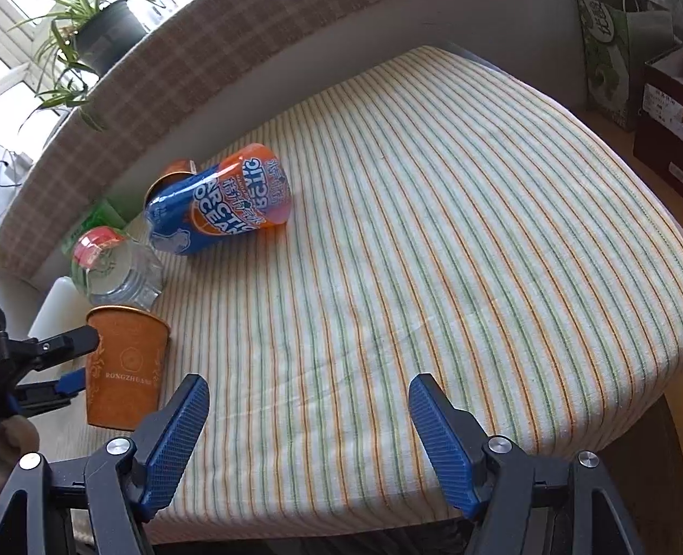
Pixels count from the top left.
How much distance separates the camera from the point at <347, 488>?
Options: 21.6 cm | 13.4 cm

13.4 cm

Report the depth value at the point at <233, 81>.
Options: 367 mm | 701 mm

367 mm

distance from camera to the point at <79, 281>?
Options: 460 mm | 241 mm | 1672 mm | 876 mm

241 mm

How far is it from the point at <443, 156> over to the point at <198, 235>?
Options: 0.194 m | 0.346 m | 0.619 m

0.194 m

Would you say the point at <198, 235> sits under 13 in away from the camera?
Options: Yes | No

Yes

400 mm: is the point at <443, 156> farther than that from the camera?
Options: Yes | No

No

